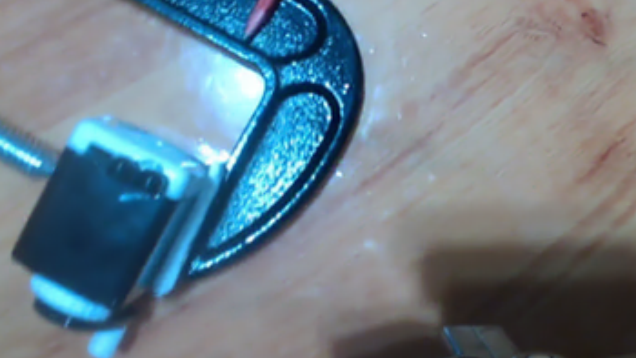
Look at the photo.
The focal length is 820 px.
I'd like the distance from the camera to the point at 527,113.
It's roughly 372 millimeters from the lens.
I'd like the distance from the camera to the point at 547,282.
It's roughly 373 millimeters from the lens.
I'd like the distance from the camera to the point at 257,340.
It's roughly 376 millimeters from the lens.
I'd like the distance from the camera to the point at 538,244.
It's roughly 373 millimeters from the lens.
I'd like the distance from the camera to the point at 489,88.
It's roughly 372 millimeters from the lens.
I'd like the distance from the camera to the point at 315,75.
It's roughly 363 millimeters from the lens.
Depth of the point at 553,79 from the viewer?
Somewhere near 371 millimeters.
